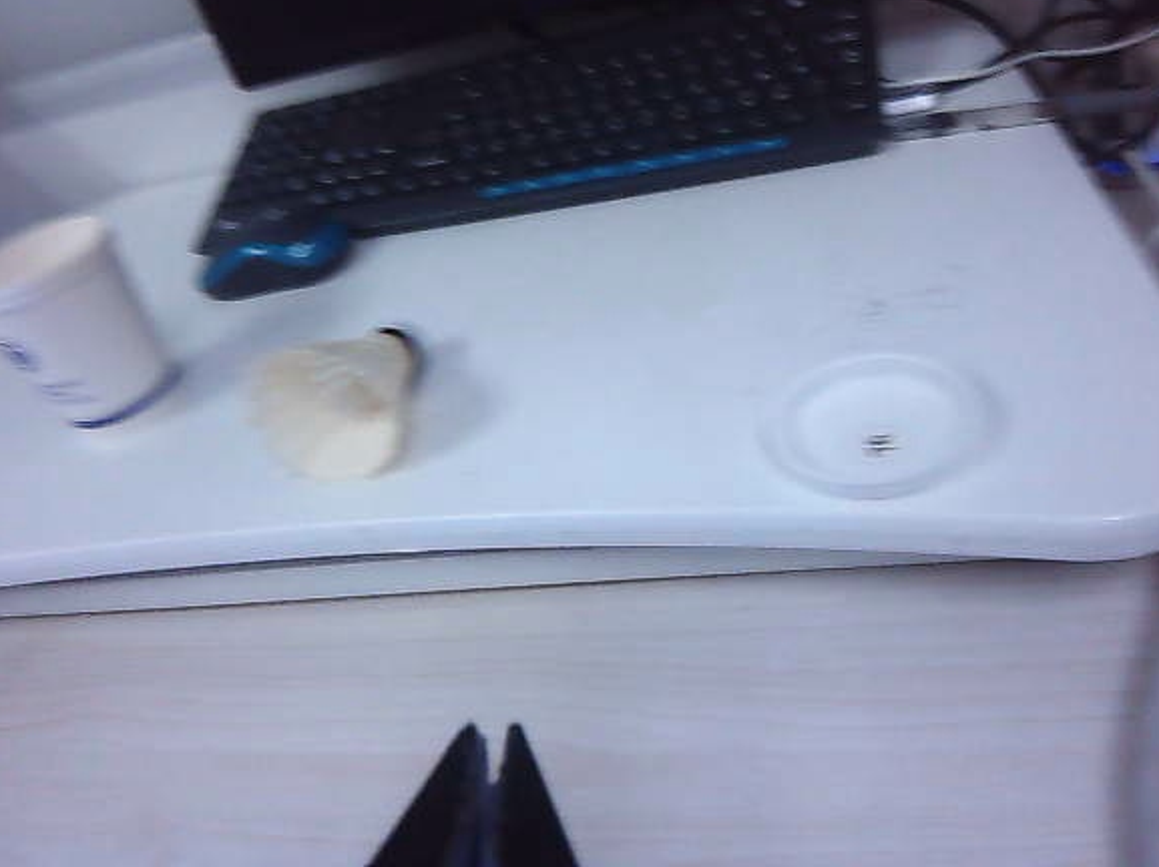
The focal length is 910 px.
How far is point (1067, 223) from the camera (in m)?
0.387
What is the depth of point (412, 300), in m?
0.496
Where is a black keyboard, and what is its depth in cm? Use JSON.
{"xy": [736, 85], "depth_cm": 52.3}
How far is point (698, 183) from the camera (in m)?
0.506
